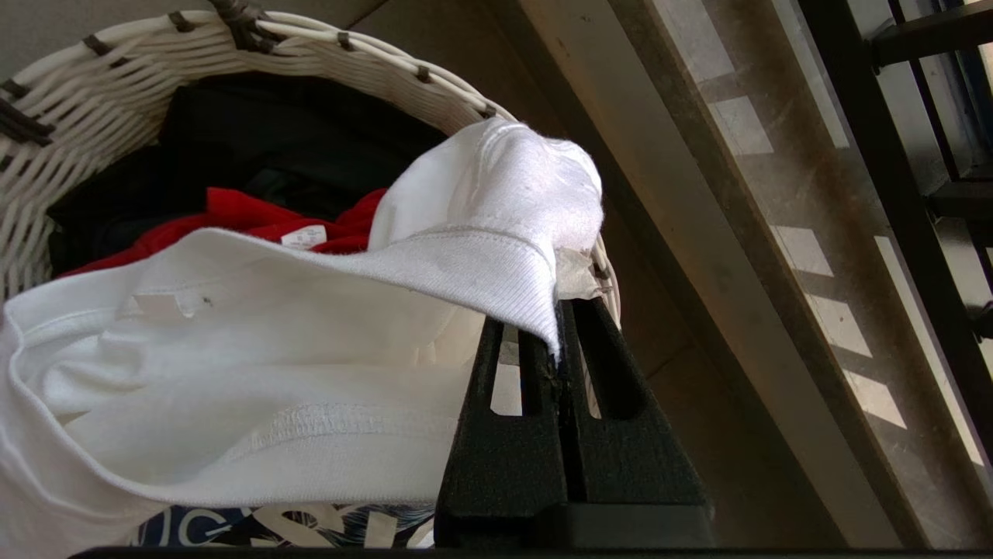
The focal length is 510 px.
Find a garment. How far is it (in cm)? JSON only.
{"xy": [288, 138], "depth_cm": 27.4}
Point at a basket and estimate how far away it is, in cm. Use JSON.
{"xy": [84, 102], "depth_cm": 24.6}
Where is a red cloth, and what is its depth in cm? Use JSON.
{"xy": [239, 212], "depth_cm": 24.8}
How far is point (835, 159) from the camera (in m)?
0.410
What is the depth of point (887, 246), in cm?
44.2
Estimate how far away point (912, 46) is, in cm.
31.8
